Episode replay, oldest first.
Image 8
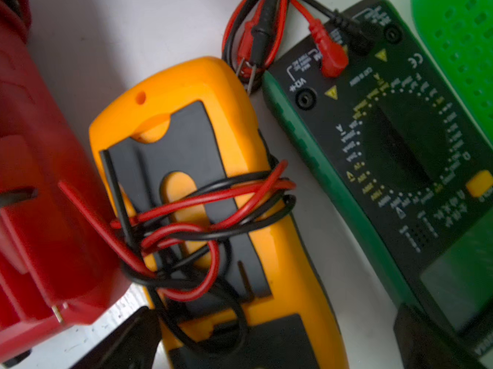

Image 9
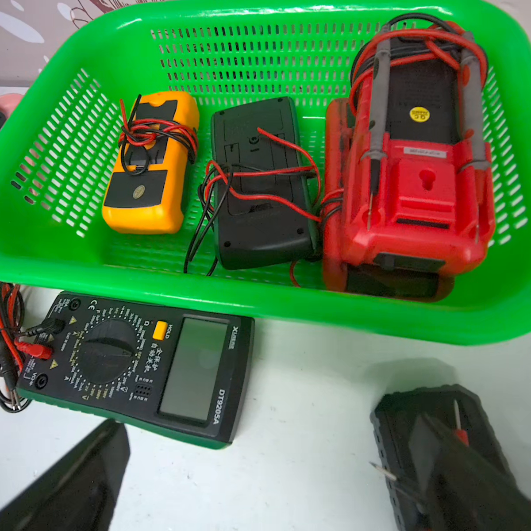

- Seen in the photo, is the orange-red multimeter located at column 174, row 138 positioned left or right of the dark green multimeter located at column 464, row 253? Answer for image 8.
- Left
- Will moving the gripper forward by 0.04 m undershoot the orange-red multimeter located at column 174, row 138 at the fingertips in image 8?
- No
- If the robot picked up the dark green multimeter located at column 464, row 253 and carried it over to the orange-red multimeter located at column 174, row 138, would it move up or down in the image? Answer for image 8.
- Up
